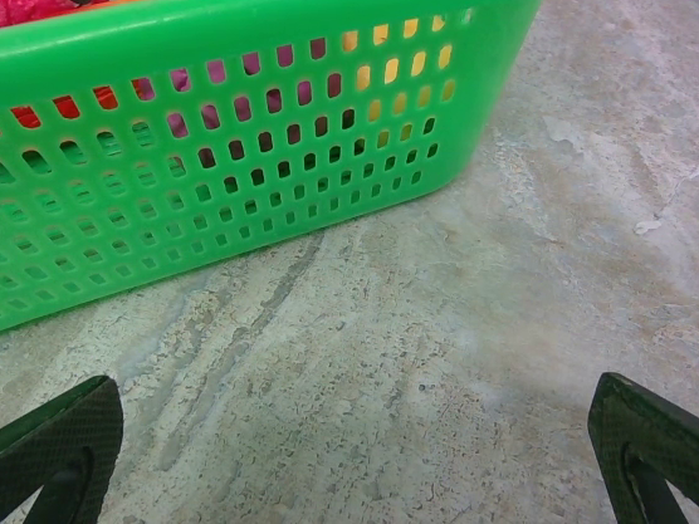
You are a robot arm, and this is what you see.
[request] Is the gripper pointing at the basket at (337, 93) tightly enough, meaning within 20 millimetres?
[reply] No.
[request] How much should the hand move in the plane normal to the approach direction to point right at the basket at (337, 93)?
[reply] 0.4 centimetres left, 4.8 centimetres up.
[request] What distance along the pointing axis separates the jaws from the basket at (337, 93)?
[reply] 5.3 centimetres.
